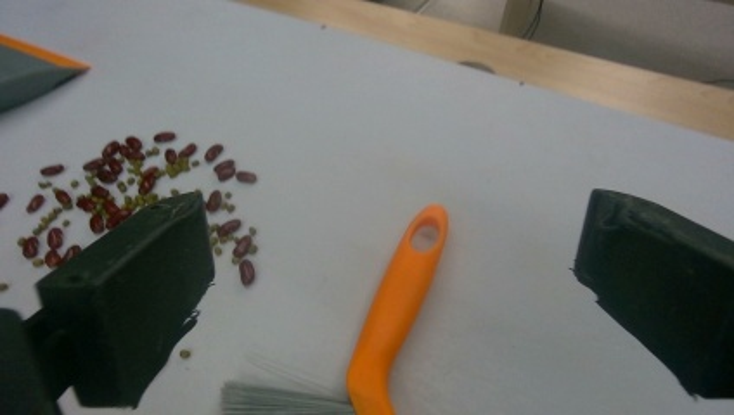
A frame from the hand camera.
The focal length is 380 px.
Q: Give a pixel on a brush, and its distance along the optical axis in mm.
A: x=393, y=303, 191 mm
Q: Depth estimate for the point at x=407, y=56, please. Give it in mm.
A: Approximately 349 mm.
